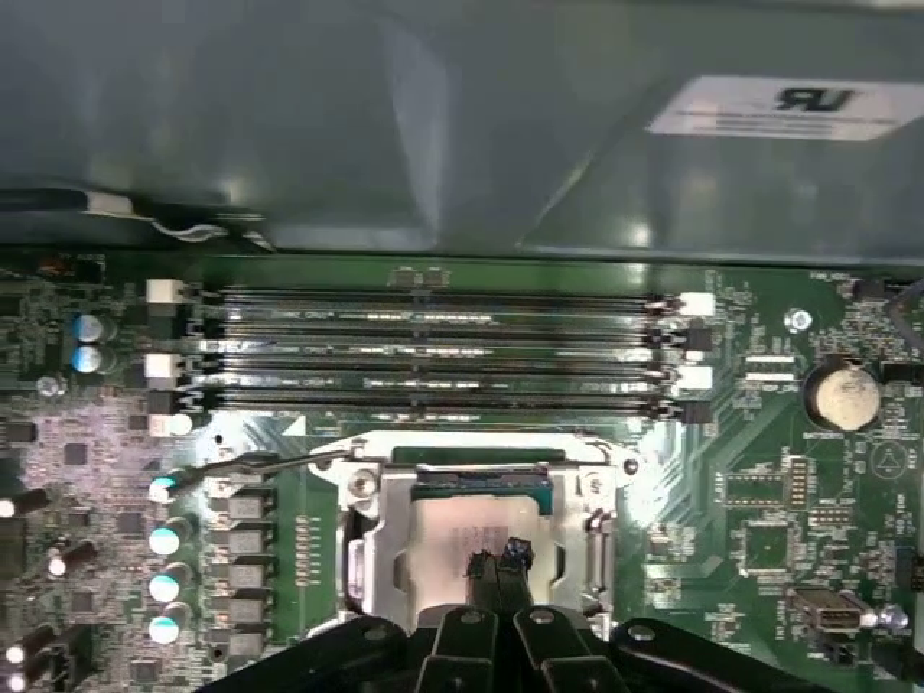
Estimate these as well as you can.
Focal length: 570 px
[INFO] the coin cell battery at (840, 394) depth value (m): 0.18
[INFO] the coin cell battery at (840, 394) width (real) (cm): 2
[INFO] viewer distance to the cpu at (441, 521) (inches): 7
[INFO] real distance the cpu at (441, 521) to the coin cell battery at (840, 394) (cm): 13
